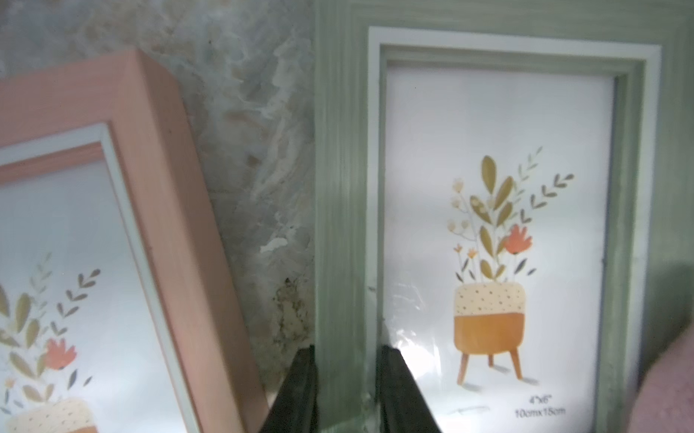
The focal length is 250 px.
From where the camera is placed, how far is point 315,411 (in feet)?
0.274

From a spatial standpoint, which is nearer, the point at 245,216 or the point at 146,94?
the point at 146,94

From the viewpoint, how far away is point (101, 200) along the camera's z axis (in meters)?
0.088

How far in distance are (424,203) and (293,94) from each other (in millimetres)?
65

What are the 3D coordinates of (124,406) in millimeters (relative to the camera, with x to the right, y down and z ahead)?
(-84, 67, 94)

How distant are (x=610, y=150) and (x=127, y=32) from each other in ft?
0.630

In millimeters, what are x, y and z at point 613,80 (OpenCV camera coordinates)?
(106, -50, 99)

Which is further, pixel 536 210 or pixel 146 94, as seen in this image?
pixel 536 210

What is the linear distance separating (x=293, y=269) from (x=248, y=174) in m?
0.040

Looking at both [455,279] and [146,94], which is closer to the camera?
[146,94]

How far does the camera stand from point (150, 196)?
3.05 inches

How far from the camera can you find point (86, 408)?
94 millimetres

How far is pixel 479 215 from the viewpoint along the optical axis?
0.099 meters

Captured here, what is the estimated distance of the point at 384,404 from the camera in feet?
0.231

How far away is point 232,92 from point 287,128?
0.080 ft

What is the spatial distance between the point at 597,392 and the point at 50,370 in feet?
0.717

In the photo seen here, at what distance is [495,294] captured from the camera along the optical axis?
103 mm

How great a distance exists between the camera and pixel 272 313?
0.104m

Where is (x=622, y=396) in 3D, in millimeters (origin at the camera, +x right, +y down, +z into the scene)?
(114, 70, 103)

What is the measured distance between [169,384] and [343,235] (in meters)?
0.083

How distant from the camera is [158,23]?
94 millimetres
